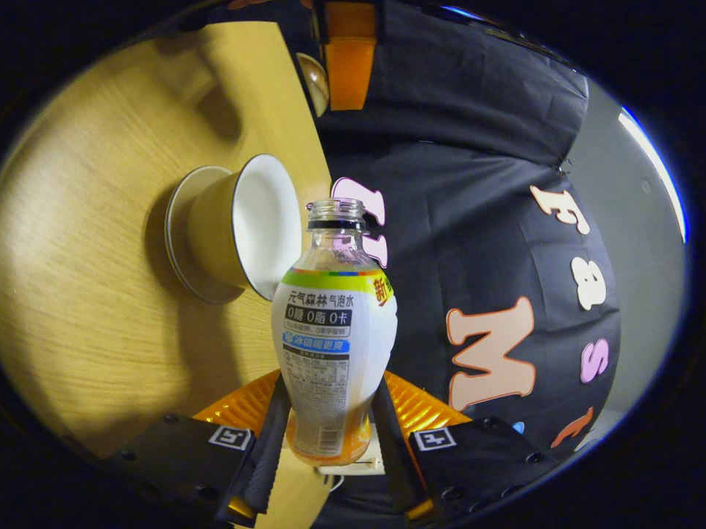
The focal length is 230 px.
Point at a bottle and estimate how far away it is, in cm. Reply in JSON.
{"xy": [334, 331], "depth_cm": 8.9}
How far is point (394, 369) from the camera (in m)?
0.661
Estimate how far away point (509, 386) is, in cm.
50.0
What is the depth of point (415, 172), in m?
0.926
